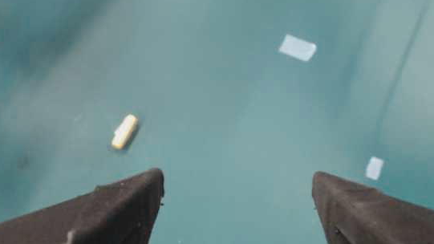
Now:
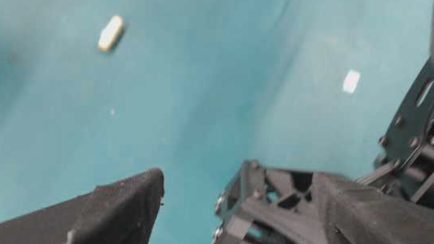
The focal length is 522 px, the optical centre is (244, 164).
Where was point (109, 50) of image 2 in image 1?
[122, 148]
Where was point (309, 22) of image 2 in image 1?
[326, 109]
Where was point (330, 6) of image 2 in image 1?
[347, 92]
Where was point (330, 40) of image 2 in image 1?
[348, 126]
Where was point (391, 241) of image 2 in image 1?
on the gripper
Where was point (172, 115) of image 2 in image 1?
[186, 213]
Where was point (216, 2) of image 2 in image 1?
[230, 94]
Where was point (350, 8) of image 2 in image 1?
[367, 93]
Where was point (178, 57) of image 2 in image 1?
[193, 151]
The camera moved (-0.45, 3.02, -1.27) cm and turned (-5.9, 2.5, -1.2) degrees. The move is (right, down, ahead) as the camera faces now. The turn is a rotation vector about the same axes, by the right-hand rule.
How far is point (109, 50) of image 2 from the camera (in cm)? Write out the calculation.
Same point in image 1: (122, 148)
Lens distortion: small
With the camera's turn undone = (122, 148) rotated by (5.9, -2.5, 1.2) degrees = (97, 90)
Parallax in y = 90 - 50 = 40 px
Pixels from centre = 90 - 164 = -74 px
Depth = (focal length · move down - pixels from centre · move ahead) / parallax = (522 · 3.02 - (-74) · (-1.27)) / 40 = (1576.44 - 93.98) / 40 = 1482.46 / 40 = 37.1 cm
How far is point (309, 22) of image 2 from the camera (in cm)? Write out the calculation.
Same point in image 1: (326, 109)
Lens distortion: small
With the camera's turn undone = (326, 109) rotated by (5.9, -2.5, 1.2) degrees = (306, 56)
Parallax in y = 56 - 22 = 34 px
Pixels from centre = 56 - 164 = -108 px
Depth = (focal length · move down - pixels from centre · move ahead) / parallax = (522 · 3.02 - (-108) · (-1.27)) / 34 = (1576.44 - 137.16) / 34 = 1439.28 / 34 = 42.3 cm
